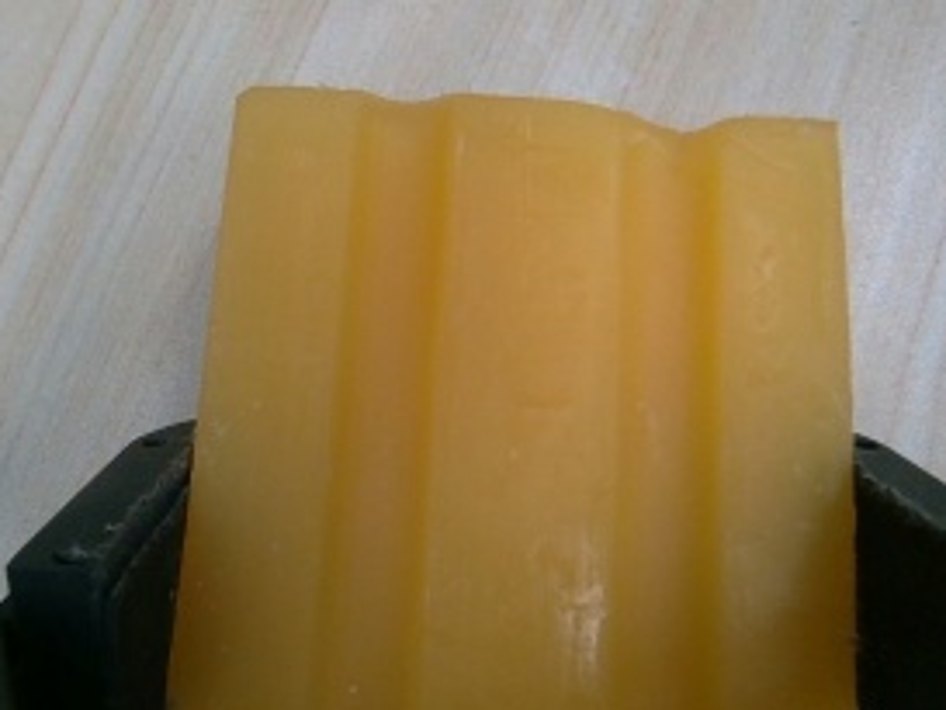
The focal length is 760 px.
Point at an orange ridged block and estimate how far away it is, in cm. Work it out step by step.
Position in the image: (514, 635)
Opposite edges: (195, 460), (847, 460)
Span in pixels = 847 - 195 = 652 px
True span ≈ 6.3 cm
Distance from the camera = focal length * true span / span in pixels = 760 * 6.3 / 652 = 7.3 cm
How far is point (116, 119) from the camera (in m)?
0.122
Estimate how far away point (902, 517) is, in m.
0.071
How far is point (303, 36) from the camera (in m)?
0.123
